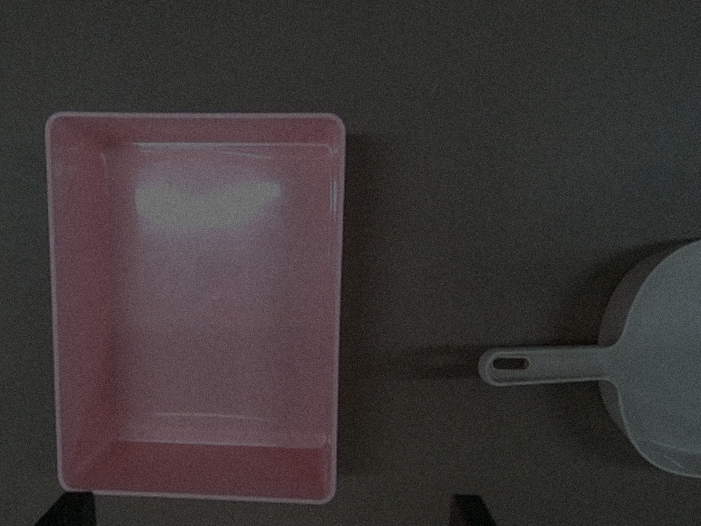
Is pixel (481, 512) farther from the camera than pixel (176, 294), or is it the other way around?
pixel (176, 294)
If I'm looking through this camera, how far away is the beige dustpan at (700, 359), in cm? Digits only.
59.2
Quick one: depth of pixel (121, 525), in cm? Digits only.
59.5
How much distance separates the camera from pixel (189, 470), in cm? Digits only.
53.6
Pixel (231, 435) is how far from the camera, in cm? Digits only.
58.9
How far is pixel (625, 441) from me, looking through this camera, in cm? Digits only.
59.9
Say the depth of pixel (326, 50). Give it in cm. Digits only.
56.9
